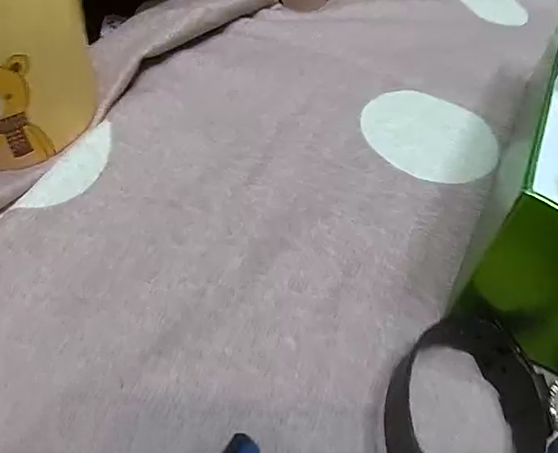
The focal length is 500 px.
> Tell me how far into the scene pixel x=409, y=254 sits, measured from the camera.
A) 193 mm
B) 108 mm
A
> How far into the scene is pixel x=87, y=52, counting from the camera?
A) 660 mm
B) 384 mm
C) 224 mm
C
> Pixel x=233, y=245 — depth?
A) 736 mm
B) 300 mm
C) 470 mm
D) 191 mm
D
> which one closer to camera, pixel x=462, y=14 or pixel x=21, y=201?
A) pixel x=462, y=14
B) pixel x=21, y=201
B
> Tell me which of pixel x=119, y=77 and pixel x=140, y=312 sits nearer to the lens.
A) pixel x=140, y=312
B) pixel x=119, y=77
A
